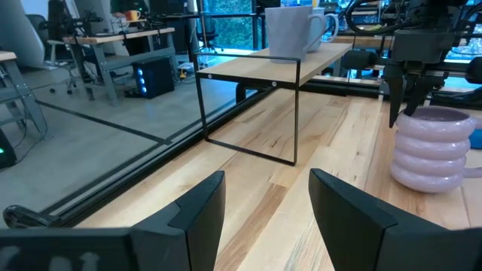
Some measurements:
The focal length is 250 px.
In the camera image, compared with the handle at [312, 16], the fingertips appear lower.
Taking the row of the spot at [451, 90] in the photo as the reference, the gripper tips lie below it.
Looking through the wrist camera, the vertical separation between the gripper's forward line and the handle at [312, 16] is 11cm up.
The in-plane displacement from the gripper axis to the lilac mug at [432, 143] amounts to 23cm right and 5cm down.
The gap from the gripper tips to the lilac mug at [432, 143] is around 30cm.
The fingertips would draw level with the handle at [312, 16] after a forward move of 38cm.
